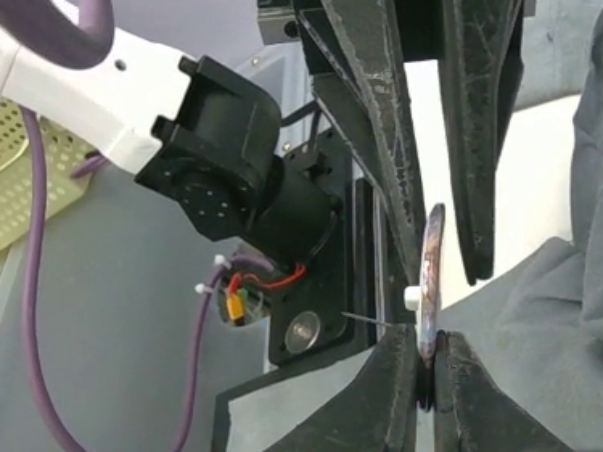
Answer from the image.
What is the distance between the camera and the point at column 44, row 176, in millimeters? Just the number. 418
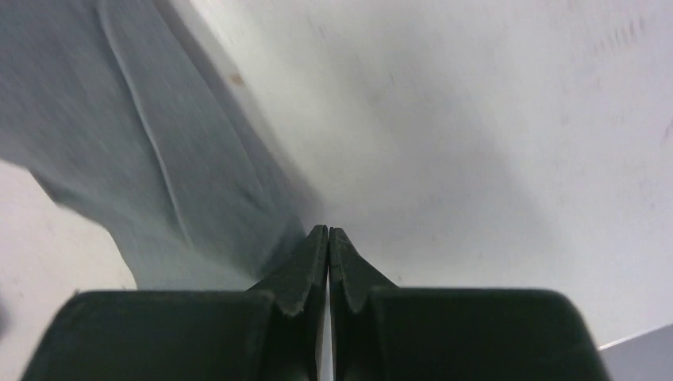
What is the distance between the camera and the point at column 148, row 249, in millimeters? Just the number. 163
